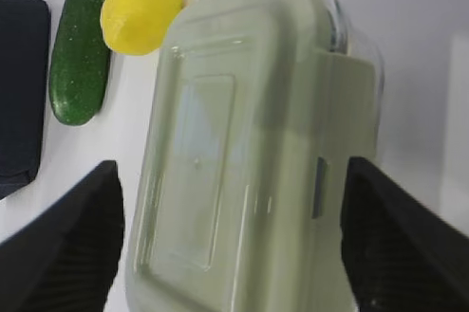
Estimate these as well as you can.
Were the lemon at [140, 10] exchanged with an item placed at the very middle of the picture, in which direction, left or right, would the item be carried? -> left
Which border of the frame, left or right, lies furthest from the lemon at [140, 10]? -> right
